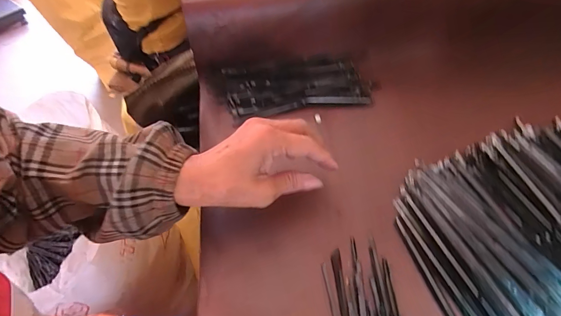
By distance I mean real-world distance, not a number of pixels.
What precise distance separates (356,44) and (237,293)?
0.36m

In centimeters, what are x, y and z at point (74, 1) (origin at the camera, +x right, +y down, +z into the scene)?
(-89.0, -67.6, 141.3)

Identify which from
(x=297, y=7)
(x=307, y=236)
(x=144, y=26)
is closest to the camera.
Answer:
(x=307, y=236)

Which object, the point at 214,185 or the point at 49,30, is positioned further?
the point at 49,30

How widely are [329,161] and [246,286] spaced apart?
0.468 ft

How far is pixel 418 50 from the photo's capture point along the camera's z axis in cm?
46.3

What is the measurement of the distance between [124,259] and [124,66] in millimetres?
586

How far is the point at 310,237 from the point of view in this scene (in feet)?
1.08

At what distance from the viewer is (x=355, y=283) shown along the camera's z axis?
294 mm

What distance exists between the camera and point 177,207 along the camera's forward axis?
291 millimetres

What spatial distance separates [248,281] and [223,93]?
0.830 feet

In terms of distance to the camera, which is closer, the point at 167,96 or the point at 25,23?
the point at 167,96

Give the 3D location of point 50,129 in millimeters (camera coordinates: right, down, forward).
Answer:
(-206, -25, 294)

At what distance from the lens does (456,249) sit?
0.996 feet

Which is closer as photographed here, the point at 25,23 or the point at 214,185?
the point at 214,185

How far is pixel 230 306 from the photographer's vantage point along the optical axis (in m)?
0.30

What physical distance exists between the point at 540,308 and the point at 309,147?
0.738 ft

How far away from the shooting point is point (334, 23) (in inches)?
17.16

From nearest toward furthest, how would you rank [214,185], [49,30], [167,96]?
[214,185] → [167,96] → [49,30]

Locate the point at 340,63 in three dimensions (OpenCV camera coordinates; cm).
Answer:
(8.6, -13.5, 47.0)

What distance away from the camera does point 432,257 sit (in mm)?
309

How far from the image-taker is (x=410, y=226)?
32.8cm

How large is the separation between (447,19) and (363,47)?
110mm
